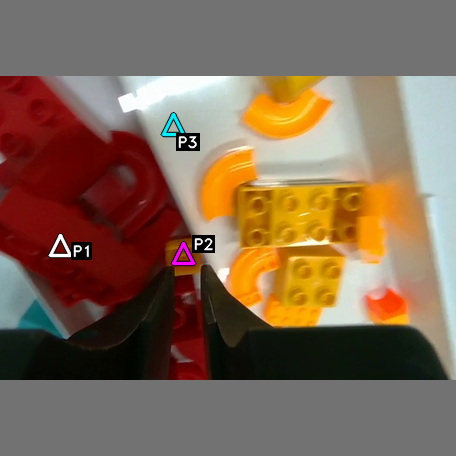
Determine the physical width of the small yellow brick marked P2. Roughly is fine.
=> 2 centimetres.
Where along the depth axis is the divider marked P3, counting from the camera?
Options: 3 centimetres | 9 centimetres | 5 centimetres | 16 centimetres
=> 16 centimetres
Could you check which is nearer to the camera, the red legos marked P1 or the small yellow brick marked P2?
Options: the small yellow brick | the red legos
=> the red legos
